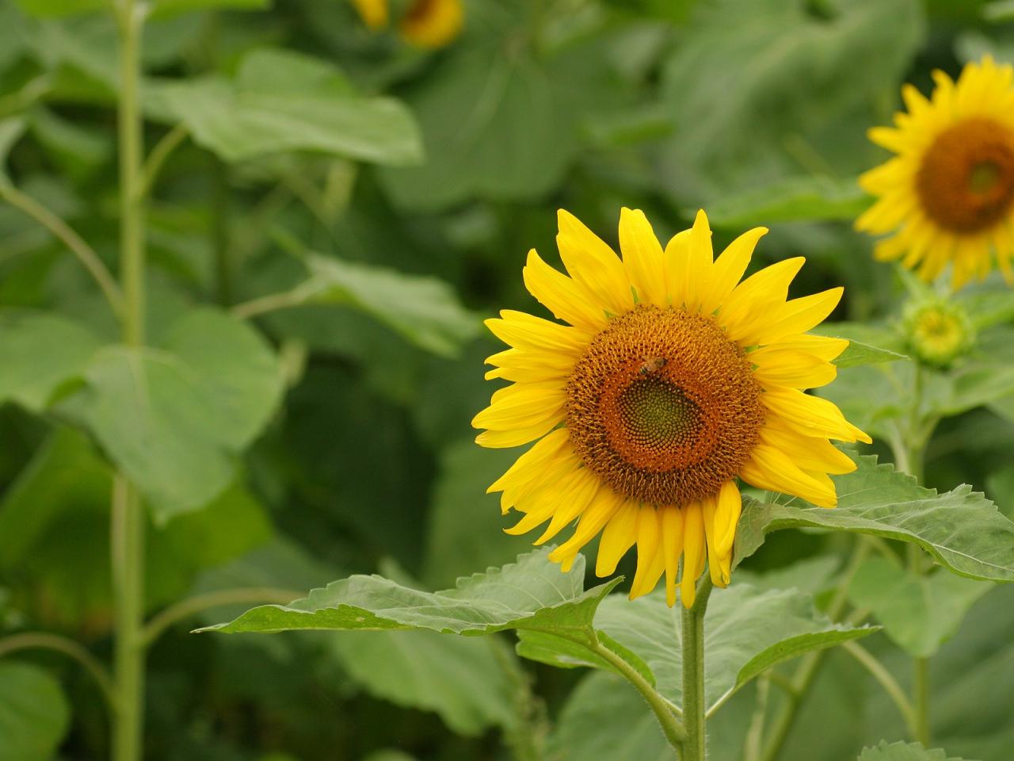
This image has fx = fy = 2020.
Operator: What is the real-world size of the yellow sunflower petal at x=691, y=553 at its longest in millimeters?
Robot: 39
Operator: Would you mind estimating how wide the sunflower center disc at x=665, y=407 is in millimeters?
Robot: 73
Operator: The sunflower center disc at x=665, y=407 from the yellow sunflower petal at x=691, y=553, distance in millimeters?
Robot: 59
